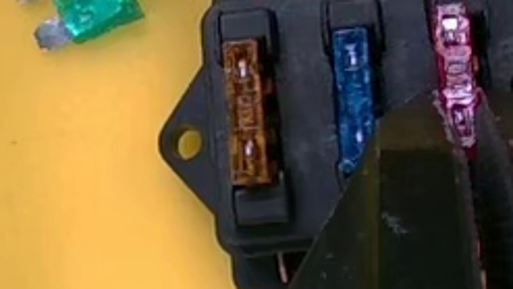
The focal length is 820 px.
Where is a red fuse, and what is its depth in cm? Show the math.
Location: (252, 144)
Endpoints: (244, 39), (255, 185)
Size in the image = √((255 - 244)² + (185 - 39)²) = 146 px
Actual size ≈ 2.0 cm
Distance from the camera = focal length × actual size / size in the image = 820 × 2.0 / 146 = 11.2 cm
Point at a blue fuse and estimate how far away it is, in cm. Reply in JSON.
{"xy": [354, 75], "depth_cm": 11.2}
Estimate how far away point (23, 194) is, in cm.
13.2
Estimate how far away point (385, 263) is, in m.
0.07
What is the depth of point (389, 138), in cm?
9.0
